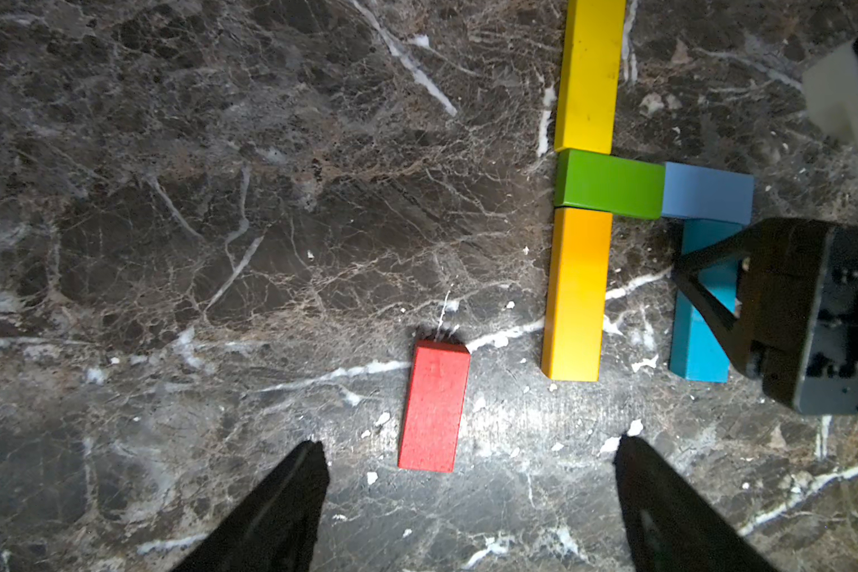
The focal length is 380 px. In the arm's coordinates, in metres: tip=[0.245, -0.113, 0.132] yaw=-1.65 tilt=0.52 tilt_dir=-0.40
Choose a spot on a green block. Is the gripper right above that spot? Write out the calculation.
Green block: at (605, 185)
Spot straight below the gripper: (430, 347)
Error right in the image ~ 0.099 m
Error up in the image ~ 0.082 m
Image right, in the arm's axes = (cos(yaw), sin(yaw)) = (cos(-1.65), sin(-1.65)) = (-0.079, -0.997)
Image up, in the arm's axes = (-sin(yaw), cos(yaw)) = (0.997, -0.079)
Move = error right * image right + error up * image up = 0.099 * (-0.079, -0.997) + 0.082 * (0.997, -0.079) = (0.074, -0.105) m
Goal = tip + move = (0.245, -0.113) + (0.074, -0.105) = (0.319, -0.218) m
Length of the move = sqrt(0.074**2 + (-0.105)**2) = 0.128 m
Lined up (within 0.02 m)? 0.128 >= 0.02, so no
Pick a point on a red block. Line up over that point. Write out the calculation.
Red block: at (435, 405)
Spot straight below the gripper: (430, 347)
Error right in the image ~ 0.003 m
Error up in the image ~ -0.029 m
Image right, in the arm's axes = (cos(yaw), sin(yaw)) = (cos(-1.65), sin(-1.65)) = (-0.079, -0.997)
Image up, in the arm's axes = (-sin(yaw), cos(yaw)) = (0.997, -0.079)
Move = error right * image right + error up * image up = 0.003 * (-0.079, -0.997) + (-0.029) * (0.997, -0.079) = (-0.029, -0.001) m
Goal = tip + move = (0.245, -0.113) + (-0.029, -0.001) = (0.216, -0.114) m
Length of the move = sqrt((-0.029)**2 + (-0.001)**2) = 0.029 m
Lined up before moving (within 0.02 m)? 0.029 >= 0.02, so no
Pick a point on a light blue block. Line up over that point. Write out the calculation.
Light blue block: at (705, 192)
Spot straight below the gripper: (430, 347)
Error right in the image ~ 0.163 m
Error up in the image ~ 0.080 m
Image right, in the arm's axes = (cos(yaw), sin(yaw)) = (cos(-1.65), sin(-1.65)) = (-0.079, -0.997)
Image up, in the arm's axes = (-sin(yaw), cos(yaw)) = (0.997, -0.079)
Move = error right * image right + error up * image up = 0.163 * (-0.079, -0.997) + 0.080 * (0.997, -0.079) = (0.067, -0.169) m
Goal = tip + move = (0.245, -0.113) + (0.067, -0.169) = (0.312, -0.282) m
Length of the move = sqrt(0.067**2 + (-0.169)**2) = 0.182 m
Lined up before moving (within 0.02 m)? 0.182 >= 0.02, so no
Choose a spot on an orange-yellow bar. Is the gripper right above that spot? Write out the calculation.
Orange-yellow bar: at (577, 292)
Spot straight below the gripper: (430, 347)
Error right in the image ~ 0.083 m
Error up in the image ~ 0.026 m
Image right, in the arm's axes = (cos(yaw), sin(yaw)) = (cos(-1.65), sin(-1.65)) = (-0.079, -0.997)
Image up, in the arm's axes = (-sin(yaw), cos(yaw)) = (0.997, -0.079)
Move = error right * image right + error up * image up = 0.083 * (-0.079, -0.997) + 0.026 * (0.997, -0.079) = (0.019, -0.085) m
Goal = tip + move = (0.245, -0.113) + (0.019, -0.085) = (0.264, -0.198) m
Length of the move = sqrt(0.019**2 + (-0.085)**2) = 0.087 m
Lined up (within 0.02 m)? 0.087 >= 0.02, so no
